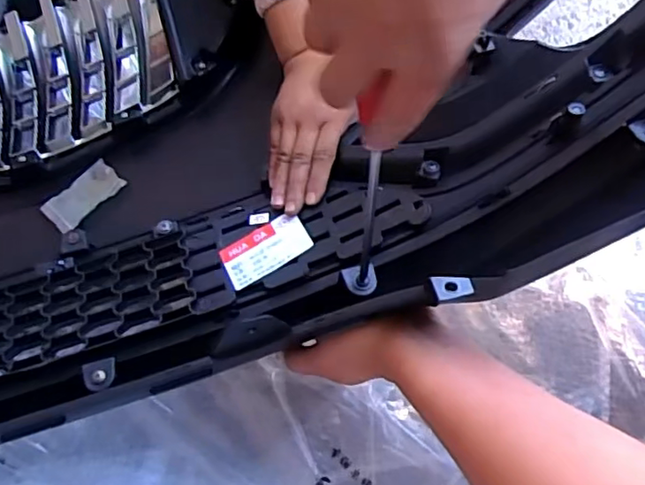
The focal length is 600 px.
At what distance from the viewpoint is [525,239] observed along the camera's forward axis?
1.481 ft

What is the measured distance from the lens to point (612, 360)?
1.900 feet

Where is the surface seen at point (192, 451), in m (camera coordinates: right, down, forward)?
(-0.121, 0.193, 0.557)

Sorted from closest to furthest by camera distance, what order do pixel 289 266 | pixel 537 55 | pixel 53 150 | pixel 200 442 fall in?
pixel 537 55 → pixel 289 266 → pixel 200 442 → pixel 53 150

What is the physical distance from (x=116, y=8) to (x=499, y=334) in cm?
55.4

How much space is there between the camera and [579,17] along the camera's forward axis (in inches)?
32.61

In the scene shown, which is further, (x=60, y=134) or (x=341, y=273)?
(x=60, y=134)

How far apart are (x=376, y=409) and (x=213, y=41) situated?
1.337 feet

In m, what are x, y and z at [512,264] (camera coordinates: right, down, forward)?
(0.145, 0.017, 0.459)

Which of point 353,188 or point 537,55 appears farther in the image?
point 353,188

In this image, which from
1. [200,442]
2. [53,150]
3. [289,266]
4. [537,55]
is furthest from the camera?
[53,150]

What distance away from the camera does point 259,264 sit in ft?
1.674

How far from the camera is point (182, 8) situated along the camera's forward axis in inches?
24.93

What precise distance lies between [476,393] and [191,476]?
0.295 meters

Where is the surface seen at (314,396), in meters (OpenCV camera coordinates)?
(-0.007, 0.144, 0.563)

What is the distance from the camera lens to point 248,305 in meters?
0.501

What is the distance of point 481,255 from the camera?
464 millimetres

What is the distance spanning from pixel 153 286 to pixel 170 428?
0.145 metres

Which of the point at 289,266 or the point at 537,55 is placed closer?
the point at 537,55

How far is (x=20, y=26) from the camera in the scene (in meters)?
0.695

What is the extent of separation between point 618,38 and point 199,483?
49.7cm

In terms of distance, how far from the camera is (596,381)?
22.25 inches

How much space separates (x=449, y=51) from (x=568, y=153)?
22.6cm
